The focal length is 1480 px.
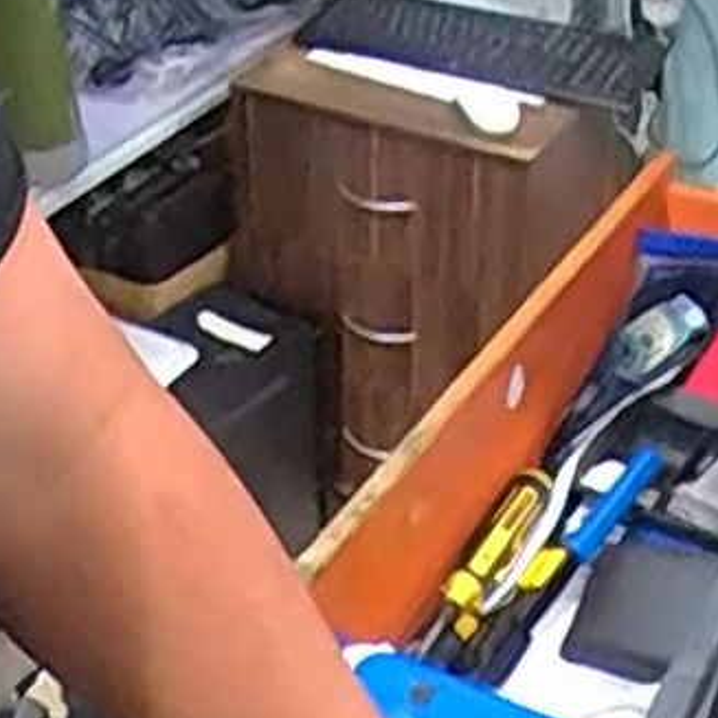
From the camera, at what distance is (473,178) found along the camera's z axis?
173.9cm

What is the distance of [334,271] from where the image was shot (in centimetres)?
191.6

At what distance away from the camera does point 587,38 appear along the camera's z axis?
1846mm

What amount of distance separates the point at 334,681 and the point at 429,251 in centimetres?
136.2

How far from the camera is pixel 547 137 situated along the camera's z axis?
1701mm

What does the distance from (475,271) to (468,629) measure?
0.766m

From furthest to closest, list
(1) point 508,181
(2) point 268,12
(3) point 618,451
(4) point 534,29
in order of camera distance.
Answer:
1. (2) point 268,12
2. (4) point 534,29
3. (1) point 508,181
4. (3) point 618,451

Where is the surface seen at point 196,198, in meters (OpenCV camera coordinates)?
(-0.220, -0.218, 2.004)

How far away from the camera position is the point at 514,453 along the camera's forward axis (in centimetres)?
120.2

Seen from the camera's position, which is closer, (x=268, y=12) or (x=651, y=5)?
(x=651, y=5)

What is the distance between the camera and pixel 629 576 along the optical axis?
1.065 m

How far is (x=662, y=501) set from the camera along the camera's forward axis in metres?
1.138

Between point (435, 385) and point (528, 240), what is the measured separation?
0.274 meters

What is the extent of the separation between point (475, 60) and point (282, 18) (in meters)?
0.326

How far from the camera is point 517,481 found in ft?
3.900

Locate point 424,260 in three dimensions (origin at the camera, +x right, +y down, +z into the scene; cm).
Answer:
(8.2, -12.2, 182.3)

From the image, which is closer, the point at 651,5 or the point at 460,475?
the point at 460,475

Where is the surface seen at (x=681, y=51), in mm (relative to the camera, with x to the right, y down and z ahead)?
(419, -399, 1891)

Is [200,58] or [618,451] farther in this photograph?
[200,58]

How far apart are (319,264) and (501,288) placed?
26.8 centimetres

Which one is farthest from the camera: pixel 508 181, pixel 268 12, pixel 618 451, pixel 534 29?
pixel 268 12

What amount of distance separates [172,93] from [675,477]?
1.065 meters

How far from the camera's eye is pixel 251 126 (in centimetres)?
192.9
